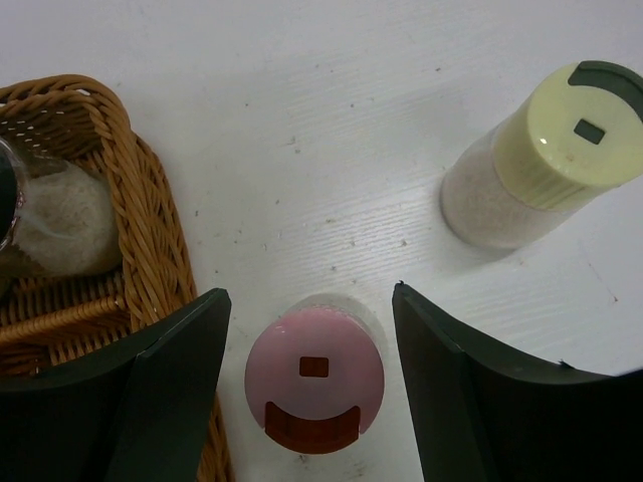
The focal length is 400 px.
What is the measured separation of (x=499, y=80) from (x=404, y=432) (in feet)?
0.740

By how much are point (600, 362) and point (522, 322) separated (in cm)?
4.7

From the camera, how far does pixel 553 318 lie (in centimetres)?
22.7

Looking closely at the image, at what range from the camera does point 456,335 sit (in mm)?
93

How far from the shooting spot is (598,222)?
235mm

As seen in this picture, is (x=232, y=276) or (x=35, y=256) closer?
(x=35, y=256)

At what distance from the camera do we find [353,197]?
247mm

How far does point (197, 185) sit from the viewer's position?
0.256 meters

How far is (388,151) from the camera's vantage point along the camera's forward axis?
0.251 metres

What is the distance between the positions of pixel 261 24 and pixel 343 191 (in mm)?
134

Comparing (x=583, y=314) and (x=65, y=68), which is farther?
(x=65, y=68)

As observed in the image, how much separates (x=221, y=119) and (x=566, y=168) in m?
0.206

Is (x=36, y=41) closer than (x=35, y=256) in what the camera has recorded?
No

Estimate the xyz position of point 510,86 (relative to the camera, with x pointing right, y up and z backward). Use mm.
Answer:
(121, 102, -252)

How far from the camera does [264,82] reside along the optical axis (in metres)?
0.265

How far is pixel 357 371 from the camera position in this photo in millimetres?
128

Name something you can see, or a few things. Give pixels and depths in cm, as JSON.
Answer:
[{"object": "pink-capped bottle", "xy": [314, 382], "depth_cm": 12.8}, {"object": "wicker tray", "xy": [151, 231], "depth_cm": 19.9}]

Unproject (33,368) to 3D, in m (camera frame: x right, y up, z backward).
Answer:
(-0.167, -0.071, -0.225)
